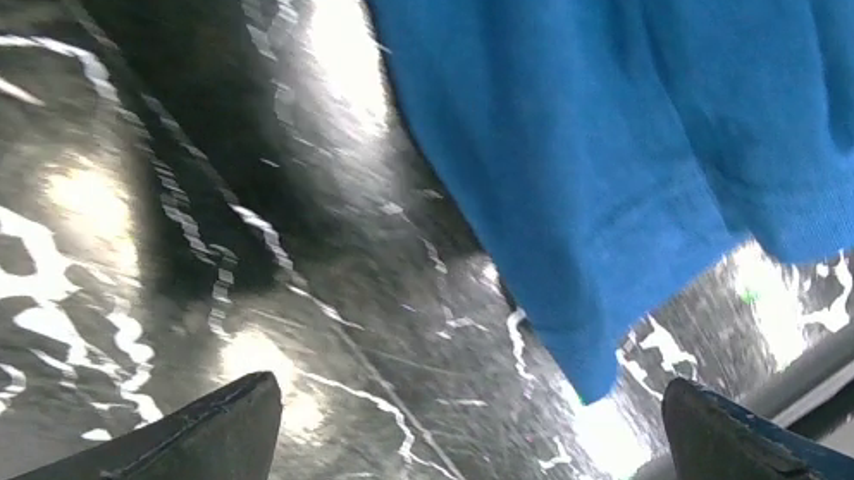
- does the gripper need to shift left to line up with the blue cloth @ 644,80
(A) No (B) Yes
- A
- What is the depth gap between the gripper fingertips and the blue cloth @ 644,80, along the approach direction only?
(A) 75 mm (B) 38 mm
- A
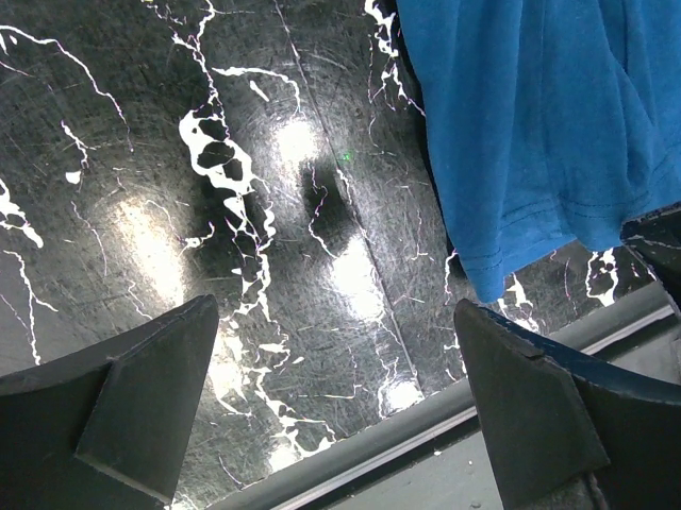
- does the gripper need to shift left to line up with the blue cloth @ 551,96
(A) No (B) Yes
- A
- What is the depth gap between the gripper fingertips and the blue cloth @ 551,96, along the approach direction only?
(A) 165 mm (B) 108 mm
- B
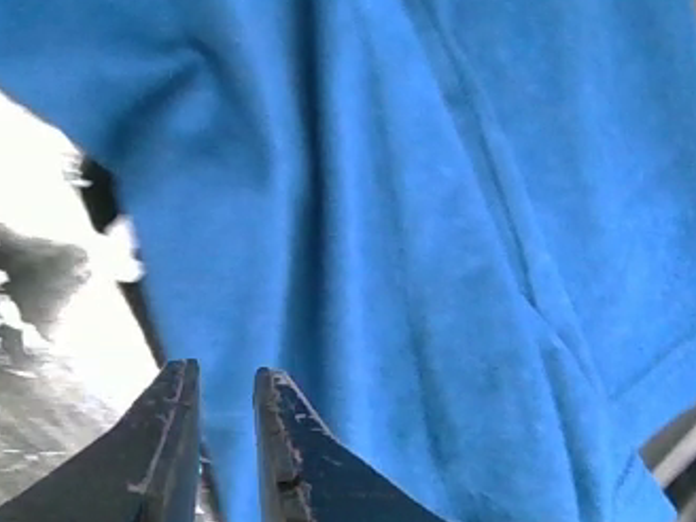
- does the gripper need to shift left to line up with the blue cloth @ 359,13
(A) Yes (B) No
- B
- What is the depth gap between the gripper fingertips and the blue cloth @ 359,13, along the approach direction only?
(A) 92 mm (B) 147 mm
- A
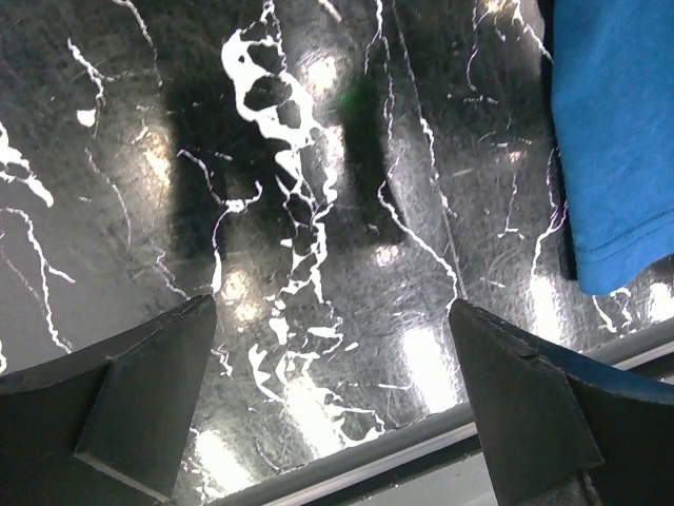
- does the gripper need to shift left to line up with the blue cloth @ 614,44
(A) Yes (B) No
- B
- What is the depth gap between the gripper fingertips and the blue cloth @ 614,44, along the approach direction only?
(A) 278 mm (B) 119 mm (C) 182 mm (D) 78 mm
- D
